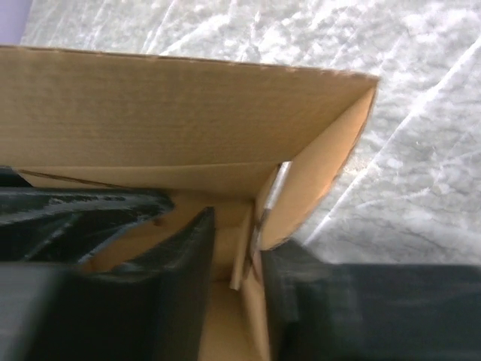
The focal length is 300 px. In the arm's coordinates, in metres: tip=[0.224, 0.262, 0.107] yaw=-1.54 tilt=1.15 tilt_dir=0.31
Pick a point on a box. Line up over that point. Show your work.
Box: pixel (203, 131)
Going straight down, the gripper lands at: (240, 216)
Gap right in the image: about 0.029 m, ignoring height (the point only appears left of the landing spot because of the viewpoint)
Gap up in the image: about 0.020 m
Image right, in the arm's axes = (cos(yaw), sin(yaw)) = (cos(-1.54), sin(-1.54)) = (0.031, -1.000)
Image up, in the arm's axes = (-sin(yaw), cos(yaw)) = (1.000, 0.031)
Move = gap right * image right + gap up * image up = 0.029 * (0.031, -1.000) + 0.020 * (1.000, 0.031) = (0.021, -0.028) m
Target = tip + move = (0.224, 0.262) + (0.021, -0.028) = (0.245, 0.234) m
Length of the move = sqrt(0.021^2 + (-0.028)^2) = 0.035 m
Lined up already (within 0.02 m)? 0.035 >= 0.02, so no
